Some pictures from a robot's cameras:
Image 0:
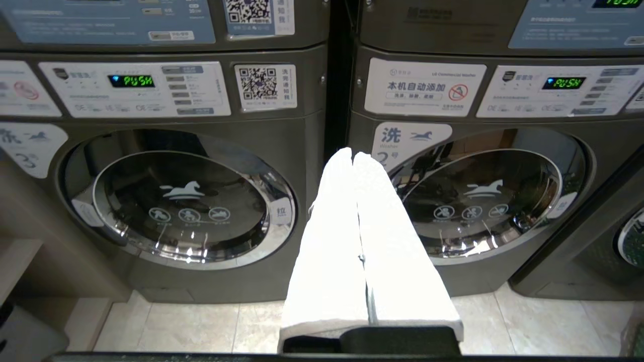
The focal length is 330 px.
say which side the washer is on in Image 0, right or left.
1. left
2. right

1

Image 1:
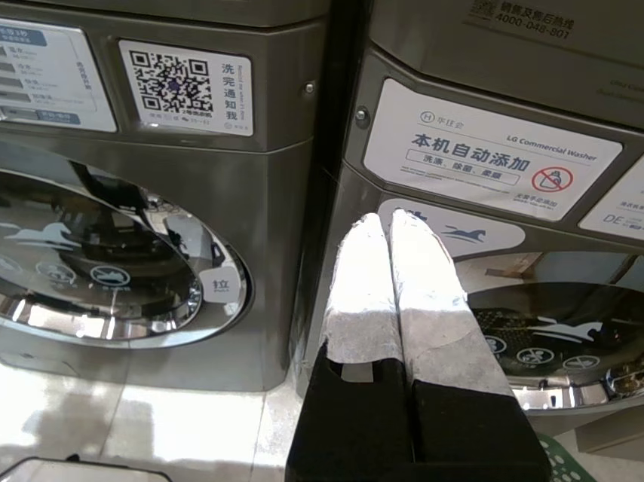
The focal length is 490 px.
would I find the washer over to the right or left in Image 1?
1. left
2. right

1

